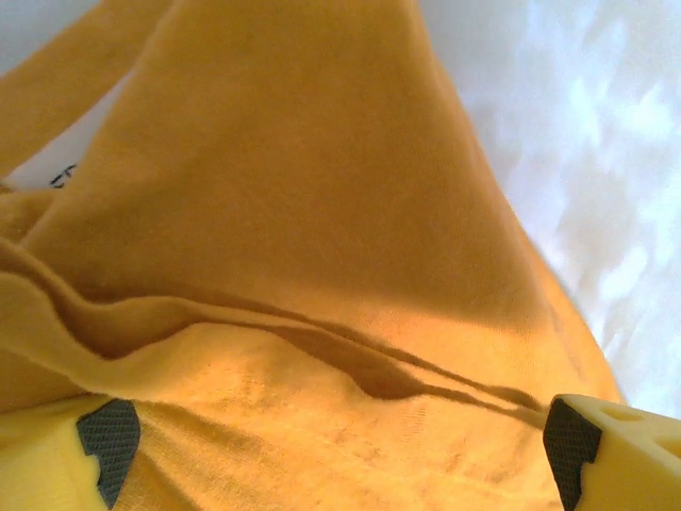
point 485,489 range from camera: 13 cm
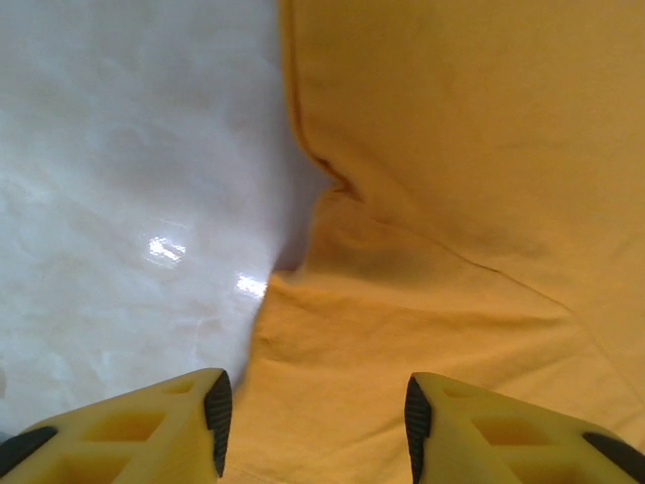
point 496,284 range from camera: 15 cm
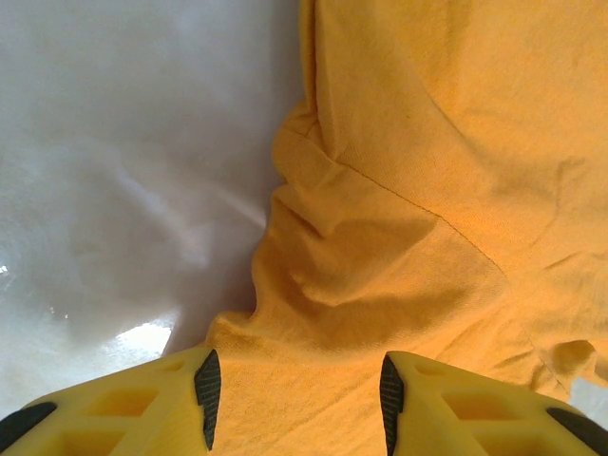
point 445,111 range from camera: 12 cm
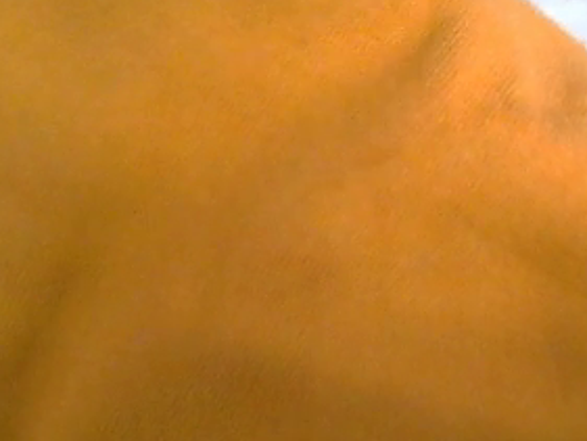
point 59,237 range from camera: 12 cm
